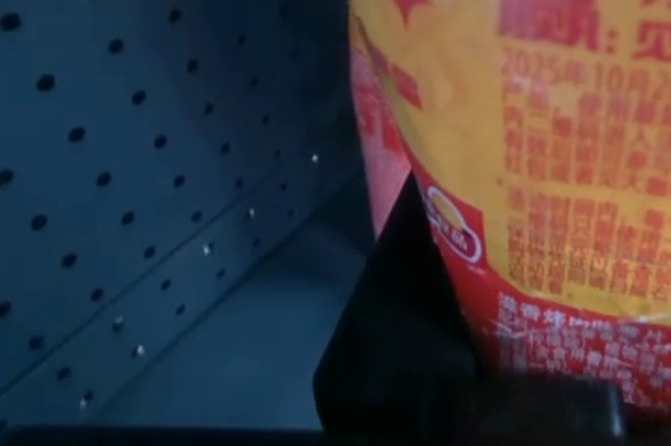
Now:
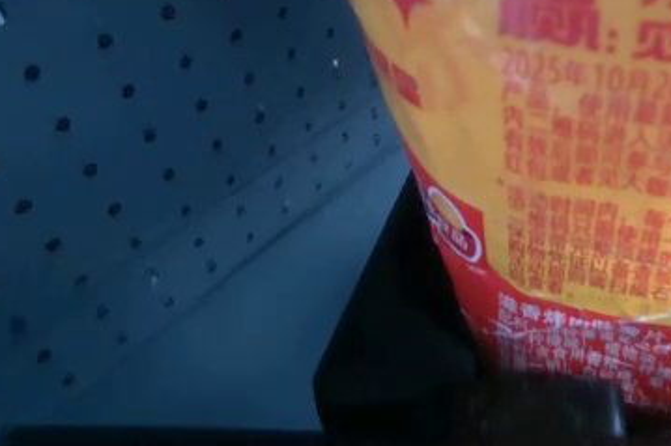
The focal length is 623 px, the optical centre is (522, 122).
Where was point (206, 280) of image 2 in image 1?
[216, 288]
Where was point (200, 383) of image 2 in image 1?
[213, 394]
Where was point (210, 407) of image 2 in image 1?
[223, 419]
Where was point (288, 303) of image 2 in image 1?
[300, 309]
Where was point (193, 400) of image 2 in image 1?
[205, 412]
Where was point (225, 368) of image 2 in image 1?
[237, 378]
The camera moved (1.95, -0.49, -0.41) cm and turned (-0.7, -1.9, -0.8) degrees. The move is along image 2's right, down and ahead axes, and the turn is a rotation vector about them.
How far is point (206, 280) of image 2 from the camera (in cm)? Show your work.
In image 1: (216, 288)
Lens distortion: small
Without the rotation = (216, 288) rotated by (0.7, 1.9, 0.8) degrees = (240, 273)
Shift in x = 240 - 206 = 34 px
Pixels from centre = 240 - 522 = -282 px
Depth = (focal length * move right - pixels from centre * move ahead) / shift = (623 * 1.95 - (-282) * (-0.41)) / 34 = (1214.85 - 115.62) / 34 = 1099.23 / 34 = 32.3 cm
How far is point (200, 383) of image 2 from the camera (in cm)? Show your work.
In image 1: (213, 394)
Lens distortion: small
Without the rotation = (213, 394) rotated by (0.7, 1.9, 0.8) degrees = (236, 377)
Shift in x = 236 - 200 = 36 px
Pixels from centre = 236 - 522 = -286 px
Depth = (focal length * move right - pixels from centre * move ahead) / shift = (623 * 1.95 - (-286) * (-0.41)) / 36 = (1214.85 - 117.26) / 36 = 1097.59 / 36 = 30.5 cm
